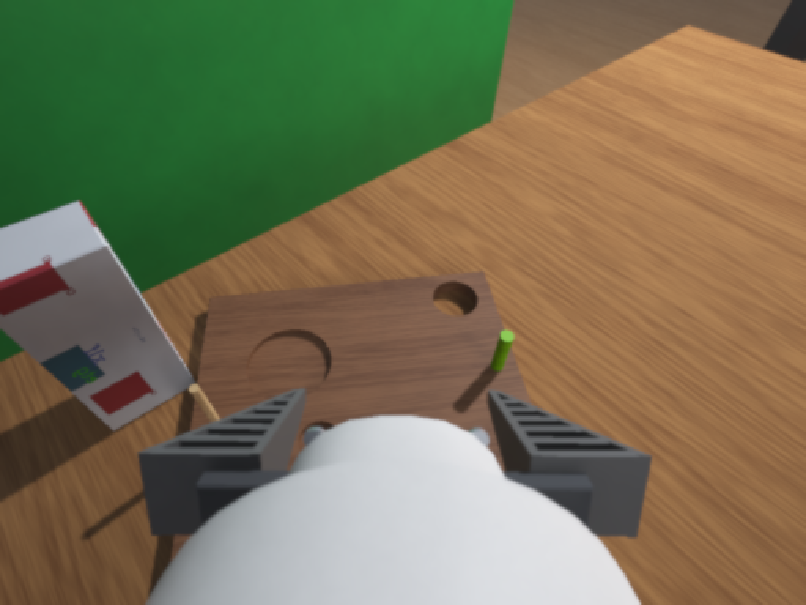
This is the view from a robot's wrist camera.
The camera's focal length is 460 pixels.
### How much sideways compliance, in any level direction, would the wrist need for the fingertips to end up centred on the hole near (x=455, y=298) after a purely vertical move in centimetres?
13.7 cm

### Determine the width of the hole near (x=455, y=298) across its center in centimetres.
3.2 cm

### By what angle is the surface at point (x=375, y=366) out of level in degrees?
0°

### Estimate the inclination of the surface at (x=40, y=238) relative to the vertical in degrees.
90°

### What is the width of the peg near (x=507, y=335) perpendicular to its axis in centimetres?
0.8 cm

